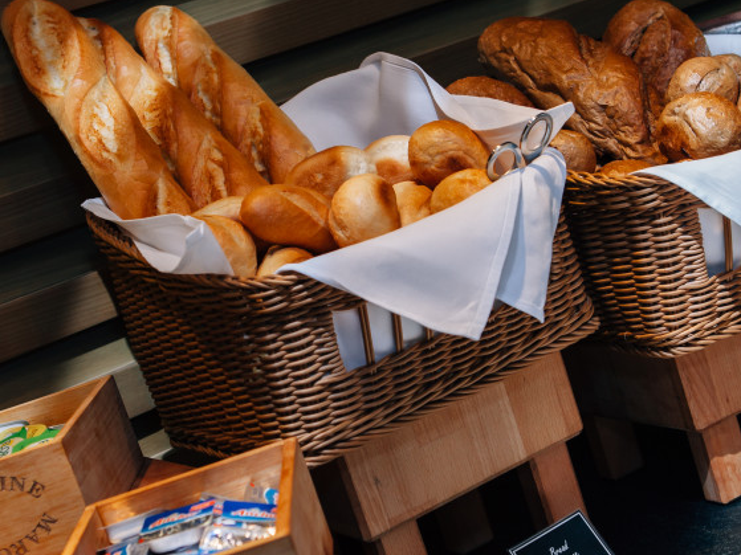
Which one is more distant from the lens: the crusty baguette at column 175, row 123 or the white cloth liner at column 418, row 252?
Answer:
crusty baguette
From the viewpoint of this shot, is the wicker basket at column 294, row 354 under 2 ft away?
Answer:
No
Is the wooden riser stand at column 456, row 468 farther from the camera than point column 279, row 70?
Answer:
No
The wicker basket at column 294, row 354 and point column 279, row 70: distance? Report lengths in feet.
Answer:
1.9
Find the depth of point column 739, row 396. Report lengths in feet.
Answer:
5.3
